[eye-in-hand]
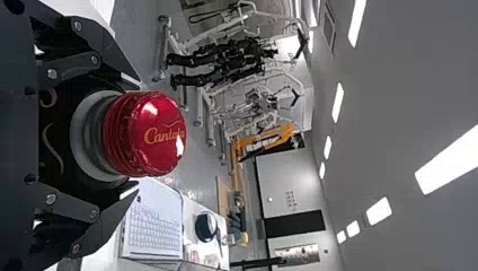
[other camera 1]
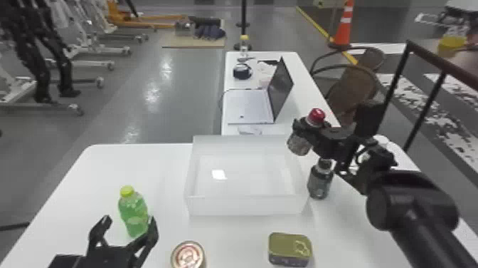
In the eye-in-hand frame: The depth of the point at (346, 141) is 507 centimetres.
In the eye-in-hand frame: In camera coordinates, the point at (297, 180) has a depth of 806 centimetres.
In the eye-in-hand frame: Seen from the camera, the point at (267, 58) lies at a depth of 310 centimetres.
